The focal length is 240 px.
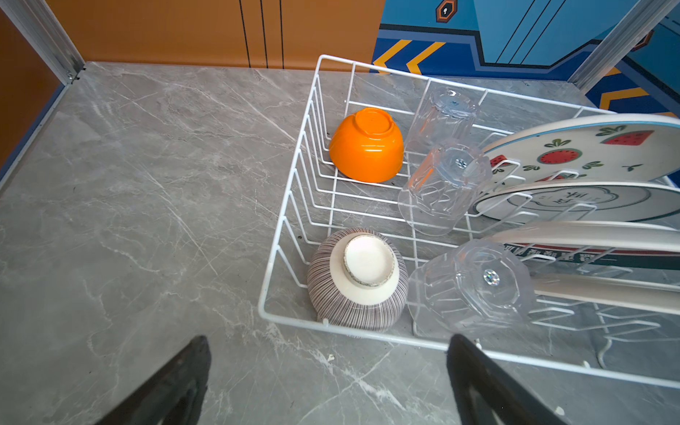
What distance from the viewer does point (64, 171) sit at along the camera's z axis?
0.322 metres

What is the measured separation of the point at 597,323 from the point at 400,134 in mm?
343

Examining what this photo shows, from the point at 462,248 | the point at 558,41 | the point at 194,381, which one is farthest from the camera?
the point at 558,41

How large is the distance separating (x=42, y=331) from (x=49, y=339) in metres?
0.012

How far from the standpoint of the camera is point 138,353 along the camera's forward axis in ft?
0.773

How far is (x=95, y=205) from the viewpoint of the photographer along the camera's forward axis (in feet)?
1.001

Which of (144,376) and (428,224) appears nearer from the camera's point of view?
(144,376)

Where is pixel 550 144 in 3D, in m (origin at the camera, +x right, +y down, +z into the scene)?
(0.218, -0.067, 0.261)

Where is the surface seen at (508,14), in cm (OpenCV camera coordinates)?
(36.4, -40.1, 53.8)

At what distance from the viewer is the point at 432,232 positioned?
339 millimetres

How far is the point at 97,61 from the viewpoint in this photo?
0.469 meters

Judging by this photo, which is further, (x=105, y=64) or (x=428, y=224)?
(x=105, y=64)

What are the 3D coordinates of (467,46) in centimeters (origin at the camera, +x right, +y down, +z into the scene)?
(29.7, -36.3, 57.8)

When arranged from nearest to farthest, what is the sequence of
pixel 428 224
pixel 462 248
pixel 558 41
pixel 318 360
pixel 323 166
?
pixel 462 248 → pixel 318 360 → pixel 428 224 → pixel 323 166 → pixel 558 41

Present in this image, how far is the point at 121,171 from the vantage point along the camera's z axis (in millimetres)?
335

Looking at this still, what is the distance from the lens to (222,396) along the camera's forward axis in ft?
0.759

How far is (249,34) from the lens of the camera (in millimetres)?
482

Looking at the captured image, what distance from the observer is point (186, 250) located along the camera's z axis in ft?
0.962

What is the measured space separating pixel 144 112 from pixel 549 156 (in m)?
0.581

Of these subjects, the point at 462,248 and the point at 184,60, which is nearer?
the point at 462,248

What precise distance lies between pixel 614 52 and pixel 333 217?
815 mm

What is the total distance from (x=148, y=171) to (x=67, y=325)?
193 millimetres

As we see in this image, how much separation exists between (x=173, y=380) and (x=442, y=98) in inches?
14.95
